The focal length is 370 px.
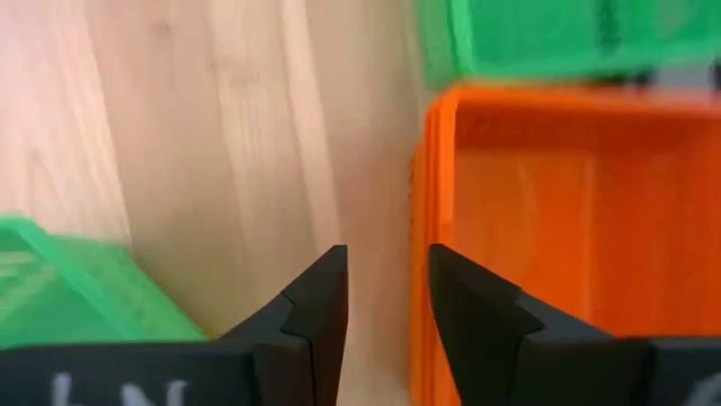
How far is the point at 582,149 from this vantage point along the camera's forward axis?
18.2 cm

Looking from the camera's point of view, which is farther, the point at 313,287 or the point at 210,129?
the point at 210,129

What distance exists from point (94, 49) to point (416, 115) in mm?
149

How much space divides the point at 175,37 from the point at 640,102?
193 mm

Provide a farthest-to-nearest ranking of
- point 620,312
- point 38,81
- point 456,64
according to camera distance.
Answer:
point 620,312 → point 38,81 → point 456,64

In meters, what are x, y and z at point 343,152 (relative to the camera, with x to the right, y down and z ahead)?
(-0.008, -0.024, 0.177)

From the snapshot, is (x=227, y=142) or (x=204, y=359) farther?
(x=227, y=142)

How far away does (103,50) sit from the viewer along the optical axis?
0.530ft

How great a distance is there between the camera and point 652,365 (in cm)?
3.6

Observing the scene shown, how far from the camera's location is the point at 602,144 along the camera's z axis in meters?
0.174

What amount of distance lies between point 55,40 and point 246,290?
139 mm

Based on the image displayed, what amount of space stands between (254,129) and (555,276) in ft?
0.563

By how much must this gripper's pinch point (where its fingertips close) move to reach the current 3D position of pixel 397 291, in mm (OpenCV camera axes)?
(8, 26, 75)

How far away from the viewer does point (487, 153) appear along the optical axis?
18.3 cm

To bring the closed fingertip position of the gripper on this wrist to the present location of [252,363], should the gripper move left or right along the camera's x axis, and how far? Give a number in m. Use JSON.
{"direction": "left", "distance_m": 0.021}

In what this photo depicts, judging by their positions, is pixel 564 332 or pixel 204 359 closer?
pixel 204 359

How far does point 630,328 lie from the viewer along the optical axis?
18.3cm

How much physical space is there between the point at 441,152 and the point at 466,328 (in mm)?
55

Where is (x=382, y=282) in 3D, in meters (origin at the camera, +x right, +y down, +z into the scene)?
(0.011, 0.039, 0.183)

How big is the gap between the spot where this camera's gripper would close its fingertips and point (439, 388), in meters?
0.045

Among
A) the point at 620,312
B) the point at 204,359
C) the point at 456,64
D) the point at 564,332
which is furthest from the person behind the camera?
the point at 620,312

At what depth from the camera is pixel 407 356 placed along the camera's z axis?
0.613ft

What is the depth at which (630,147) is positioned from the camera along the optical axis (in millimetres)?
173

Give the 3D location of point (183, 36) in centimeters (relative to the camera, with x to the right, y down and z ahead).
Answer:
(-8.1, -7.6, 16.6)

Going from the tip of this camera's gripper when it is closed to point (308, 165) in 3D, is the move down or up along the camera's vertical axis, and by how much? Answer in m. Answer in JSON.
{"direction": "up", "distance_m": 0.037}

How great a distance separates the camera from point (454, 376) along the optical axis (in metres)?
0.091

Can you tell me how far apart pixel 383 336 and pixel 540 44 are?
0.551ft
